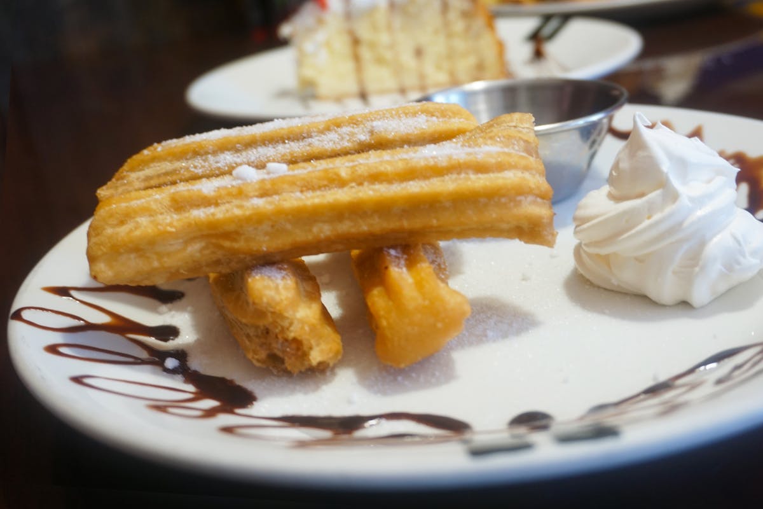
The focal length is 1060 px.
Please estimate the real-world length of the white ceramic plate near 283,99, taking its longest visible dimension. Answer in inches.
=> 8.0
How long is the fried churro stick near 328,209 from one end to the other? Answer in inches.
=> 4.2
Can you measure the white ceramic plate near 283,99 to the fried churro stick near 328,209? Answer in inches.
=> 9.1
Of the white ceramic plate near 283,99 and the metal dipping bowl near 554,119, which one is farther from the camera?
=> white ceramic plate
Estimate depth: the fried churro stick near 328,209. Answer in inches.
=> 9.7
